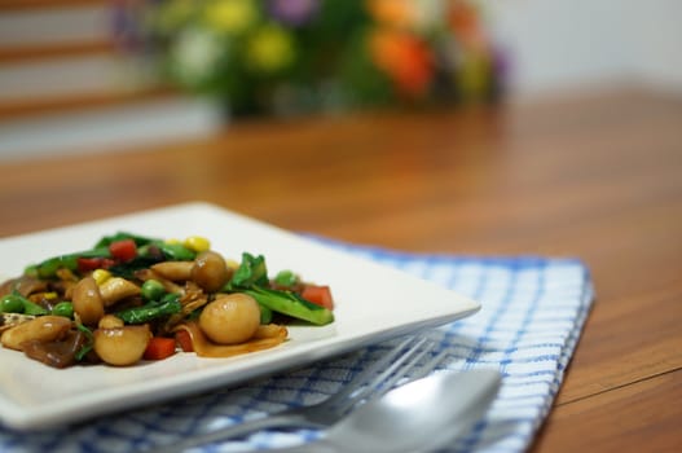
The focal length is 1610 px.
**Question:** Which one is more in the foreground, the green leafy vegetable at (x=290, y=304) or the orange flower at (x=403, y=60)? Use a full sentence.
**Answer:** Between the green leafy vegetable at (x=290, y=304) and the orange flower at (x=403, y=60), the one closer to the camera is the green leafy vegetable.

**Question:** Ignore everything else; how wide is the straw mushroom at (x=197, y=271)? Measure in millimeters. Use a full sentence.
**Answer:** The span of the straw mushroom at (x=197, y=271) from edge to edge is 17 mm.

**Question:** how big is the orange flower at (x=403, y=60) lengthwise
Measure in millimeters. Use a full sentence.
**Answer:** Taking its longest dimension, the orange flower at (x=403, y=60) measures about 77 mm.

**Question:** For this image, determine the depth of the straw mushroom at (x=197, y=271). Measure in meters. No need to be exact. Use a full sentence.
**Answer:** The straw mushroom at (x=197, y=271) has a depth from the camera of 0.82 m.

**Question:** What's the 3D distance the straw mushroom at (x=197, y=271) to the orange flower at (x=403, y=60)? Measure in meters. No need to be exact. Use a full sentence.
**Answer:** The distance from the straw mushroom at (x=197, y=271) to the orange flower at (x=403, y=60) is 0.81 m.

